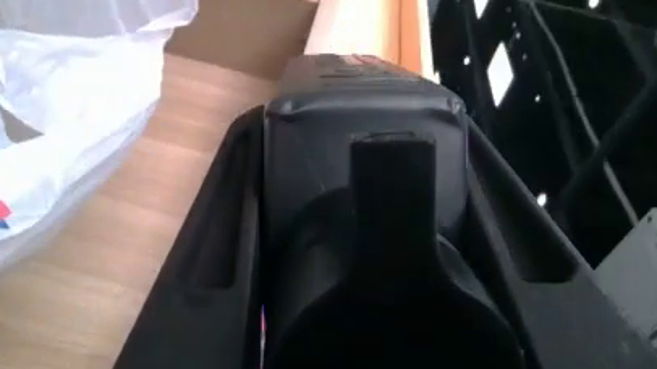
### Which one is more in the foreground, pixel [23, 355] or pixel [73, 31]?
Pixel [73, 31].

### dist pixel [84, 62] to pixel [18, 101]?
6.2 cm.

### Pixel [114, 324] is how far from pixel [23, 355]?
7.6 cm.

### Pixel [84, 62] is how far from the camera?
37.7 cm.

